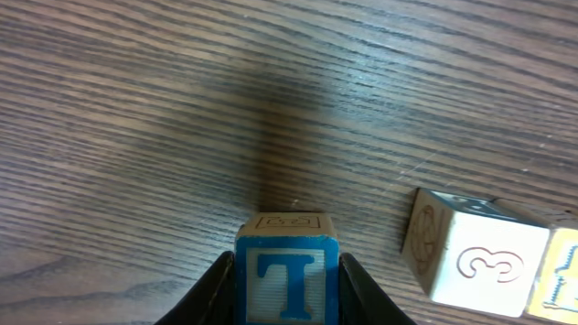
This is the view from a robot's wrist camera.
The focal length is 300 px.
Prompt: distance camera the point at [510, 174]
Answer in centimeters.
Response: Approximately 11.6 centimeters.

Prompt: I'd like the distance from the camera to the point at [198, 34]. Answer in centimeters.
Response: Roughly 10.9 centimeters.

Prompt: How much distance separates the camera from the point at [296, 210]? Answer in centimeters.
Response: The point at [296, 210] sits about 12.0 centimeters away.

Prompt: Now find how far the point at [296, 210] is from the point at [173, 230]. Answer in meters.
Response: Roughly 0.052 meters.

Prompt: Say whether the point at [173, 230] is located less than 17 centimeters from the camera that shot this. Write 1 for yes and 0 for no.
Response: 1

